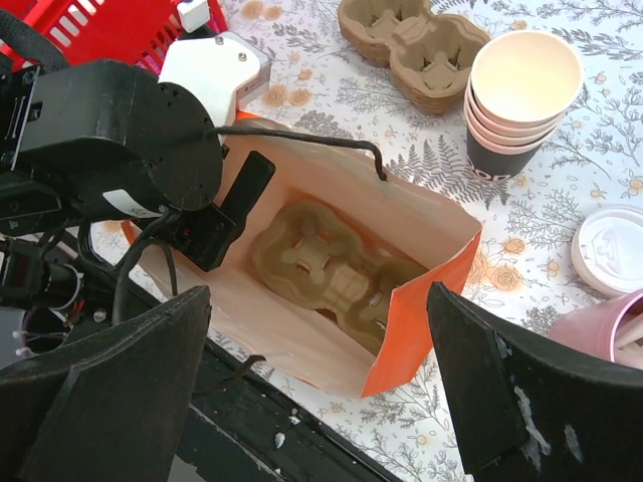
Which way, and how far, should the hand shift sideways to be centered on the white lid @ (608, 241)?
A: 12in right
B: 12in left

A

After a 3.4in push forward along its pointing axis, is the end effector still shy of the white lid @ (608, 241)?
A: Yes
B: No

A

